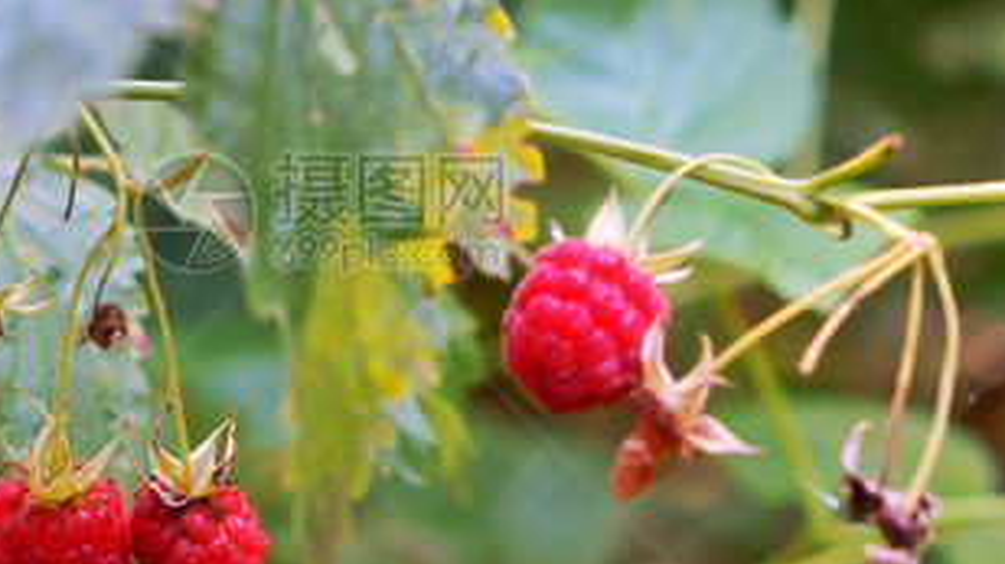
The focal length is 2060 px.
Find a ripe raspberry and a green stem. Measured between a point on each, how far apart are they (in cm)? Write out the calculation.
Ripe raspberry: at (582, 324), depth ≈ 20.5 cm
Green stem: at (151, 275), depth ≈ 21.6 cm
Difference across the image ≈ 4.4 cm
Depth difference = 21.6 - 20.5 = 1.1 cm
Straight-line distance = √(difference across the image² + depth difference²) = √(4.4² + 1.1²) = 4.5 cm
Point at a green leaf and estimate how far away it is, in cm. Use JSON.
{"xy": [344, 132], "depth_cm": 18.3}
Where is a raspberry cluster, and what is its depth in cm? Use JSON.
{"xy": [102, 546], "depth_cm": 21.0}
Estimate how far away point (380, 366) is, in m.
0.189
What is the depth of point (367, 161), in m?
0.185
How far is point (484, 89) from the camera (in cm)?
19.0
